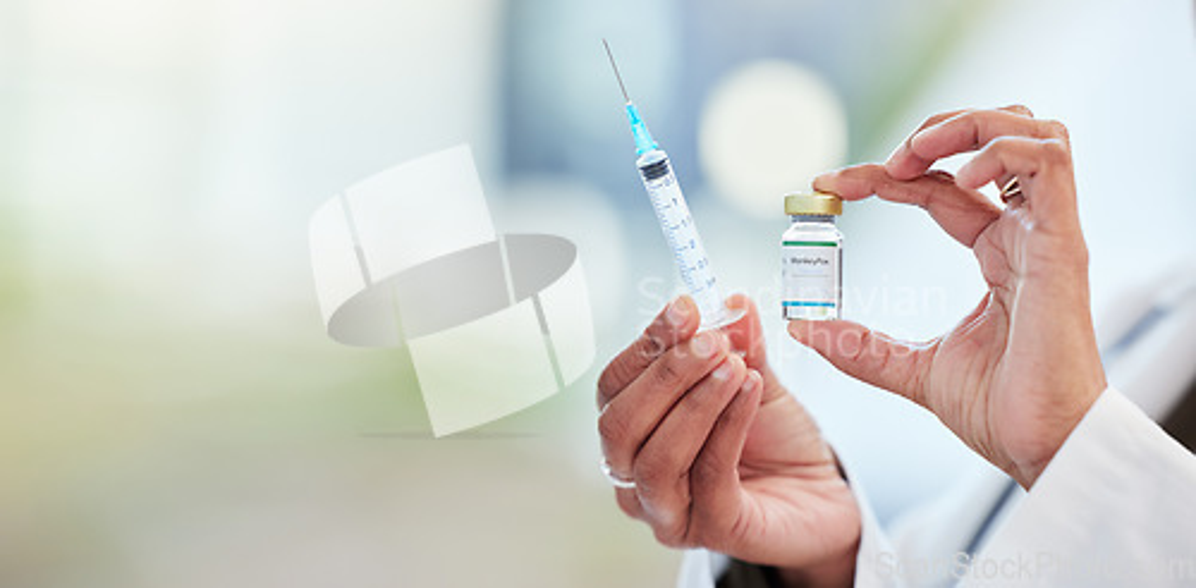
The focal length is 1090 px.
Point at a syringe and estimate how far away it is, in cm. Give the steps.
Location: (675, 221)
Edges: (603, 39), (721, 326)
Size in the image = √((721 − 603)² + (326 − 39)²) = 310 px
Real size ≈ 10.3 cm
Distance from the camera = focal length × real size ÷ size in the image = 1090 × 10.3 ÷ 310 = 36.2 cm
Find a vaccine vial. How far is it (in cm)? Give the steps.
Location: (812, 259)
Edges: (809, 319), (814, 192)
Size in the image = √((814 − 809)² + (319 − 192)²) = 127 px
Real size ≈ 4.0 cm
Distance from the camera = focal length × real size ÷ size in the image = 1090 × 4.0 ÷ 127 = 34.3 cm
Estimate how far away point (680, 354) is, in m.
0.33
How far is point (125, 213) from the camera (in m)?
0.42
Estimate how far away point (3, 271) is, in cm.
41.6
